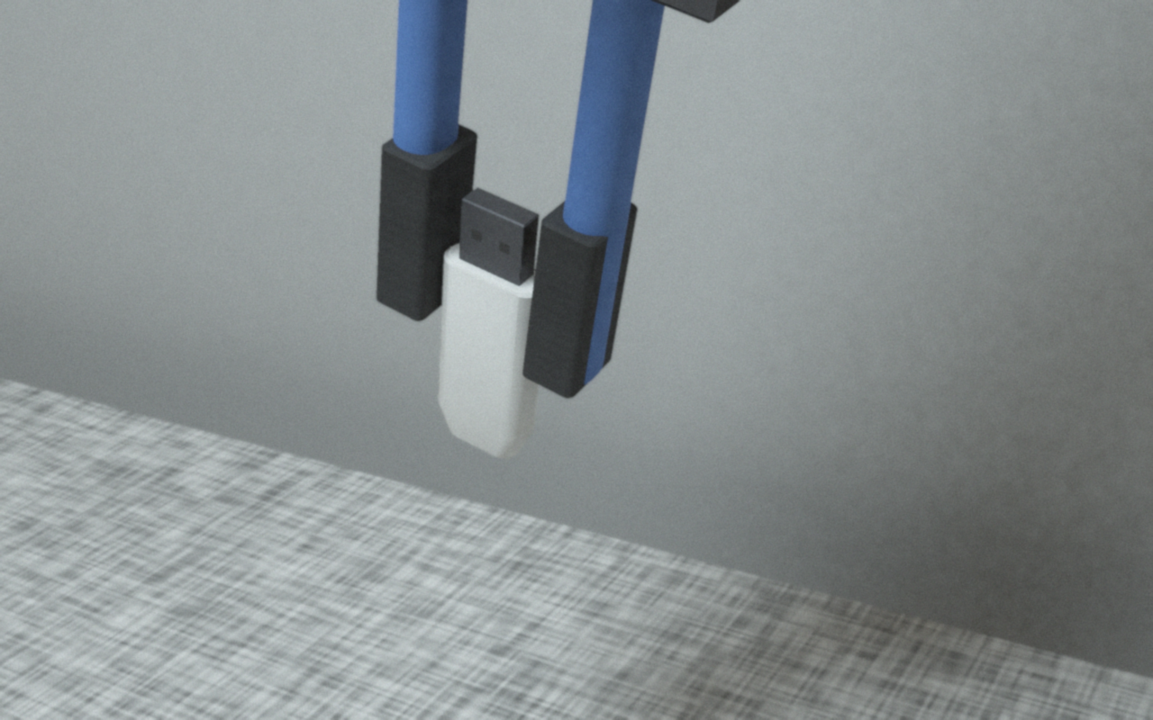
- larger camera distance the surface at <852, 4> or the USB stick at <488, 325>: the surface at <852, 4>
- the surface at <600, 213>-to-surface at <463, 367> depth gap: 36 mm
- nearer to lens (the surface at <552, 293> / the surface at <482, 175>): the surface at <552, 293>
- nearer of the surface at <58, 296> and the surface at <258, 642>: the surface at <258, 642>
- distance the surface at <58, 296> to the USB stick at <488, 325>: 477 mm
